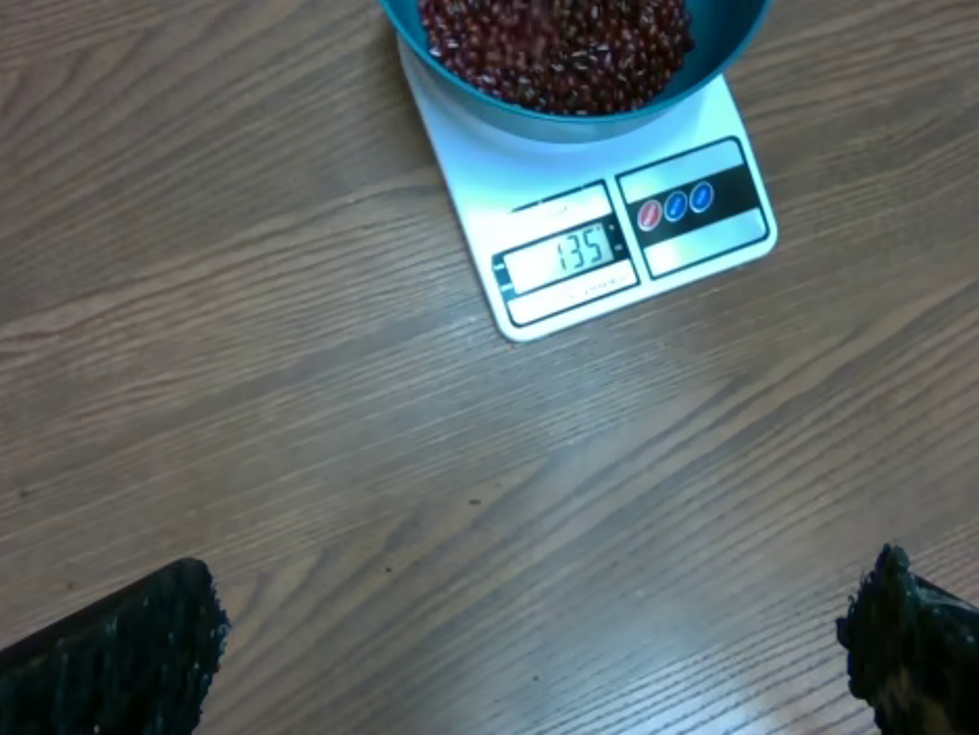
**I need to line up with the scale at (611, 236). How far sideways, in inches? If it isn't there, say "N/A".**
Right by 1.2 inches.

